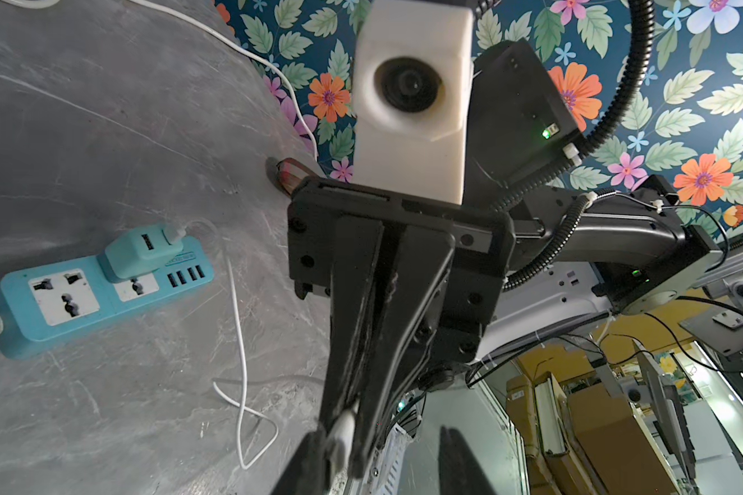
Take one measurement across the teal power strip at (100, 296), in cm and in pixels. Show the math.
True size ≈ 5.3 cm
Endpoints: (85, 257), (111, 323)
Size in the image = √((111 − 85)² + (323 − 257)²) = 71 px
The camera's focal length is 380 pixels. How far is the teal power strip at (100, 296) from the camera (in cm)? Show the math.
Distance from the camera = focal length × true size ÷ size in the image = 380 × 5.3 ÷ 71 = 28.4 cm
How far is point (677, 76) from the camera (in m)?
0.652
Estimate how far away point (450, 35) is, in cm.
10.3
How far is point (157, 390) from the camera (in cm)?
32.0
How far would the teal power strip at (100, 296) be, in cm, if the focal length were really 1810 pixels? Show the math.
Distance from the camera = focal length × true size ÷ size in the image = 1810 × 5.3 ÷ 71 = 135.1 cm
